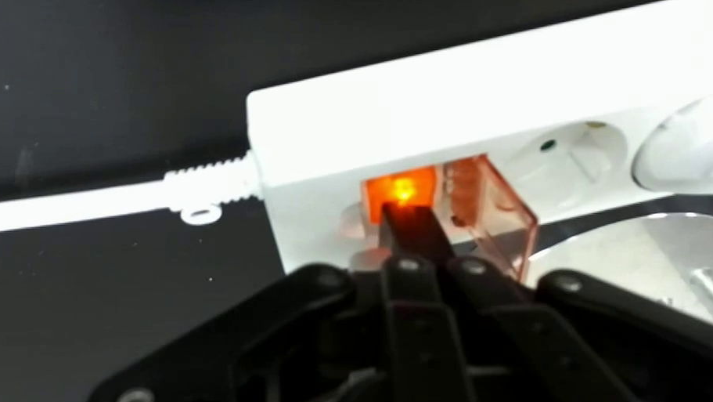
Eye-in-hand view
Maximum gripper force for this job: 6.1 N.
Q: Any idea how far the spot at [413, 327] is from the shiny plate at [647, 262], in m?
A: 0.204
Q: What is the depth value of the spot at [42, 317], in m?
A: 0.230
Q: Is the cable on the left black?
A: No, it's white.
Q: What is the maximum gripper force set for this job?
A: The maximum gripper force is 6.1 N.
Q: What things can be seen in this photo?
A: A white power strip with its cable, a lit orange switch with a clear hinged cover, a shiny round object and a black gripper are on or above a dark surface.
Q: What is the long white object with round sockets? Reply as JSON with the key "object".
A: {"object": "power strip"}
